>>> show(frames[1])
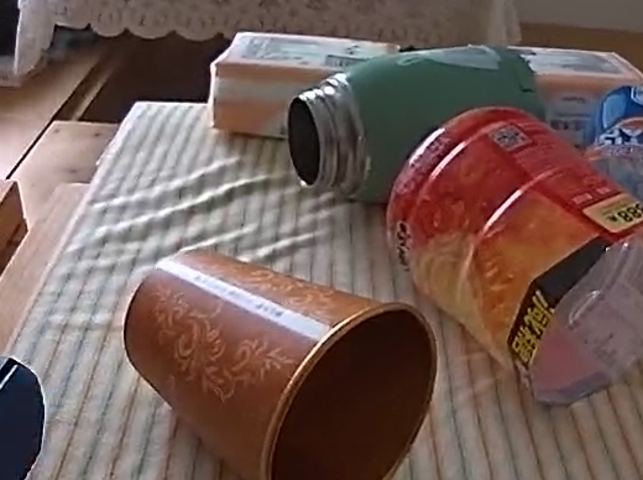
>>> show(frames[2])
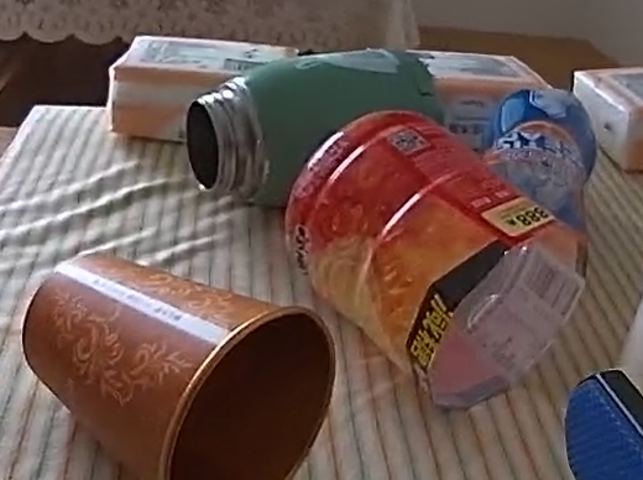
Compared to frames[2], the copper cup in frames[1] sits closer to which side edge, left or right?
right
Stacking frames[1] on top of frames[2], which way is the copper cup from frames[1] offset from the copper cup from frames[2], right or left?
right
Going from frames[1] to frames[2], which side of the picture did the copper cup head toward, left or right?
left
